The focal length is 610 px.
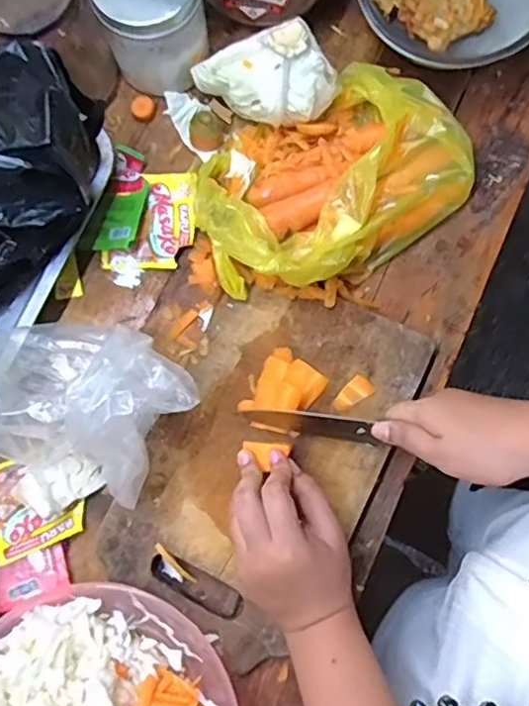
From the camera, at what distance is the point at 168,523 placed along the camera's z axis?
49.5cm

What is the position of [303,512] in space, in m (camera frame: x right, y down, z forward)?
(0.028, 0.115, 0.452)

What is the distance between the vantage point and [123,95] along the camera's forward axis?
22.46 inches

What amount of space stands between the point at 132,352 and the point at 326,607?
0.22 meters

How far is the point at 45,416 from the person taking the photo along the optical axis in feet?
1.33

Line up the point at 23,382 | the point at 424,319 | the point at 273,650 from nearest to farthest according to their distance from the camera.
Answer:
the point at 23,382, the point at 273,650, the point at 424,319

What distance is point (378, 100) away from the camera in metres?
0.51

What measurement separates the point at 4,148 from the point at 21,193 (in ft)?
0.12

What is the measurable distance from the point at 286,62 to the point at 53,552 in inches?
17.12

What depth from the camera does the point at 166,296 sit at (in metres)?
0.54

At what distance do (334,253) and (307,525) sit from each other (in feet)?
0.67

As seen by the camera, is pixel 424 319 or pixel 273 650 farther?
pixel 424 319

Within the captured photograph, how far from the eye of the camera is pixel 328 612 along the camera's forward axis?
426 mm

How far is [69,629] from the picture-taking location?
463 millimetres

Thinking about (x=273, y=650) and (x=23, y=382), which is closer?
(x=23, y=382)

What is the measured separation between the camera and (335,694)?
1.278 feet

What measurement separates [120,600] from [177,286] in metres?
0.26

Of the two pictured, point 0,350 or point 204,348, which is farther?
point 204,348

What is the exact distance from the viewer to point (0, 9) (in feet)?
1.45

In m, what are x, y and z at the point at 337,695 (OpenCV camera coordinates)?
(0.045, 0.211, 0.388)

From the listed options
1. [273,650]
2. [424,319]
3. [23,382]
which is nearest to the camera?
[23,382]

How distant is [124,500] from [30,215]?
22.0 cm

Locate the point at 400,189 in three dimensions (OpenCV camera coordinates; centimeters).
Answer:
(11.5, -13.8, 51.3)
